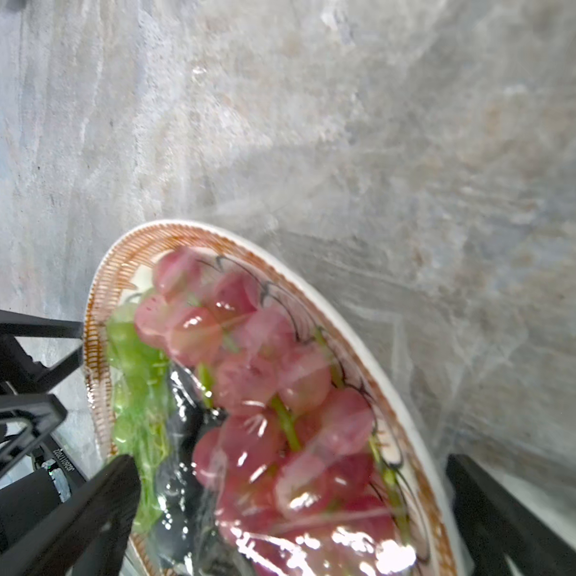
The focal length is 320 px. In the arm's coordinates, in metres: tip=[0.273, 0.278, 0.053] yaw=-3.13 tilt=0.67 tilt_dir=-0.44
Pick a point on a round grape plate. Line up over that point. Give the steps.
Round grape plate: pixel (124, 272)
Spot straight below the gripper: (363, 406)
Error right in the image ≈ -0.107 m
Error up in the image ≈ 0.045 m
Image right, in the arm's axes = (cos(yaw), sin(yaw)) = (cos(-3.13), sin(-3.13)) = (-1.000, -0.012)
Image up, in the arm's axes = (-sin(yaw), cos(yaw)) = (0.012, -1.000)
Move = error right × image right + error up × image up = -0.107 × (-1.000, -0.012) + 0.045 × (0.012, -1.000) = (0.108, -0.044) m
New position = tip + move = (0.273, 0.278) + (0.108, -0.044) = (0.381, 0.234) m
Distance to move = √(0.108² + (-0.044)²) = 0.117 m
Lined up before moving (within 0.02 m)? 0.117 ≥ 0.02, so no
